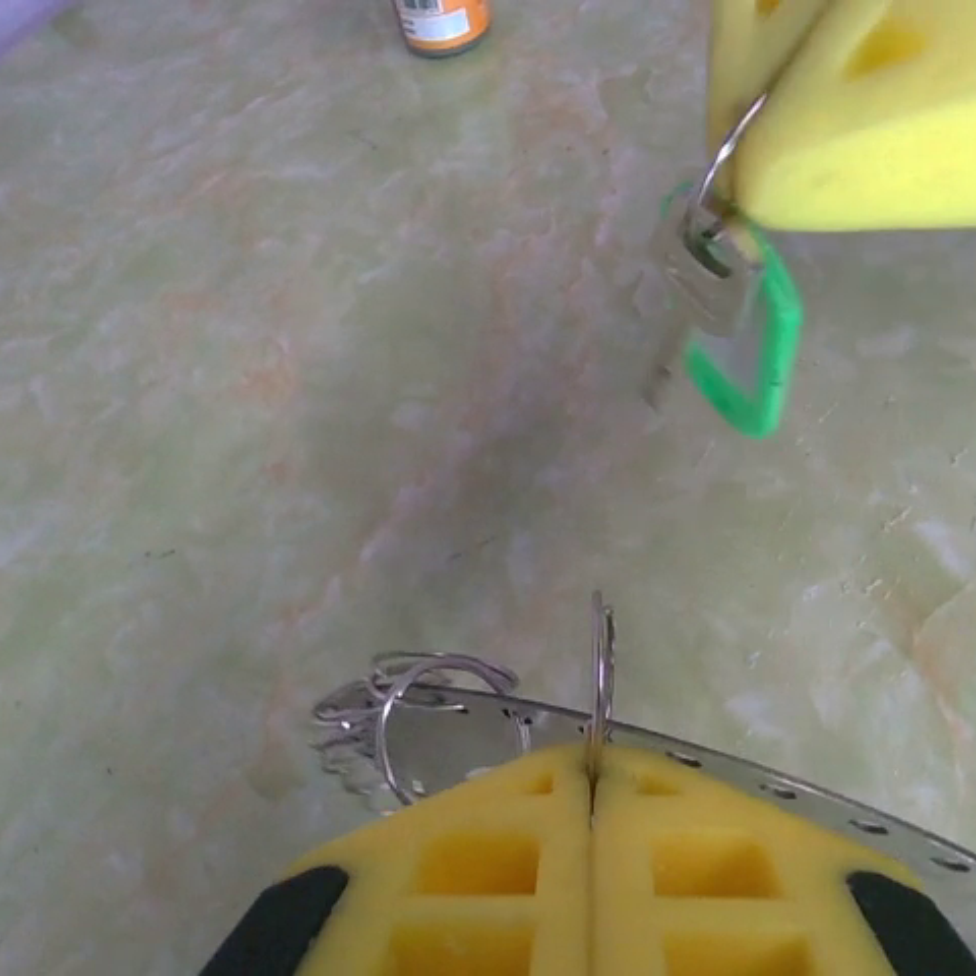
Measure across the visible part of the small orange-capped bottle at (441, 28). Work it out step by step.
Physical size: about 4.8 cm
Edges: (401, 28), (486, 28)
Size in pixels = 486 - 401 = 85 px
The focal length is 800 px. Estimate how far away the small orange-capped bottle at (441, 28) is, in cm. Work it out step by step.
Depth = focal length * physical size / size in pixels = 800 * 4.8 / 85 = 45.2 cm
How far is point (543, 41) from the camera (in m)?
0.461
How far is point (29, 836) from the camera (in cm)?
24.7
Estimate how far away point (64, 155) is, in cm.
45.2
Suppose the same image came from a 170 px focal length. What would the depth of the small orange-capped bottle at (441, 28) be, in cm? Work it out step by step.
Depth = focal length * physical size / size in pixels = 170 * 4.8 / 85 = 9.6 cm
